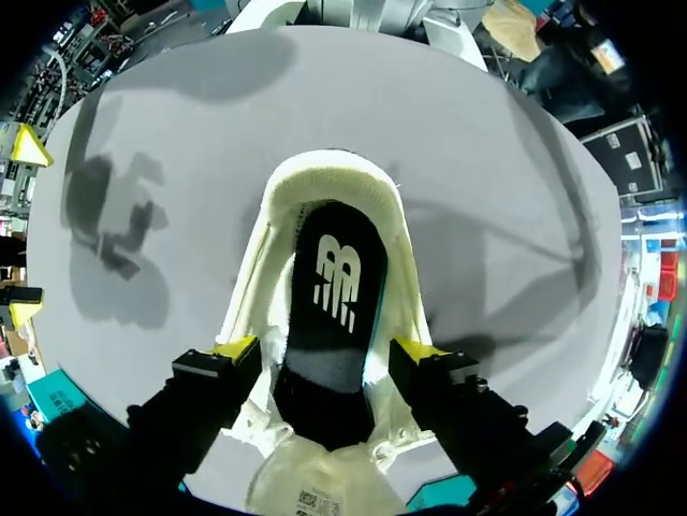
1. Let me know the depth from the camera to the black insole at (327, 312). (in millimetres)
143 millimetres from the camera.
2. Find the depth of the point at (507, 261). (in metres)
Close to 0.190 metres.
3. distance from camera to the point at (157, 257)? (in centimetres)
Around 17.1 centimetres.
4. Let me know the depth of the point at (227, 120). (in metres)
Somewhere near 0.172 metres.
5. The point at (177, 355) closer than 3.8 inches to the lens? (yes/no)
no
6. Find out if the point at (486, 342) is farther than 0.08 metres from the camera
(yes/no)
yes
